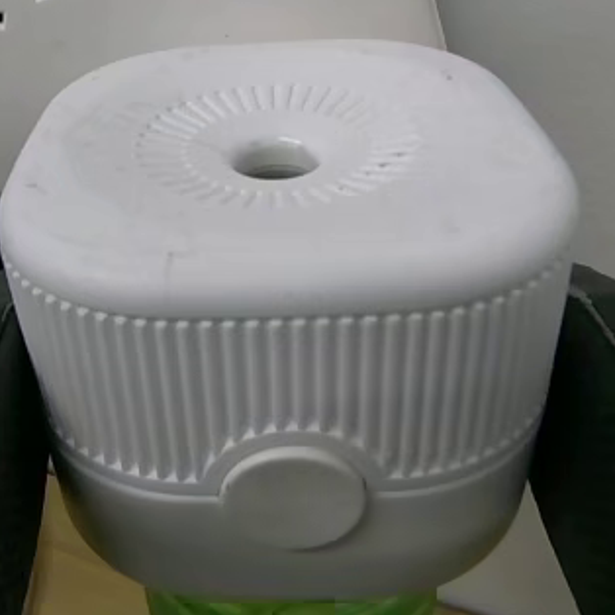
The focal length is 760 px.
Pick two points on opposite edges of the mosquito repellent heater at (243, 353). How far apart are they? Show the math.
Actual size ≈ 4.8 cm
Edge pixels: (30, 353), (553, 353)
Size in the image = 553 - 30 = 523 px
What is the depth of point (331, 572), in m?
0.073
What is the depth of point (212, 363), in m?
0.063
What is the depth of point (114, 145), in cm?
8.1
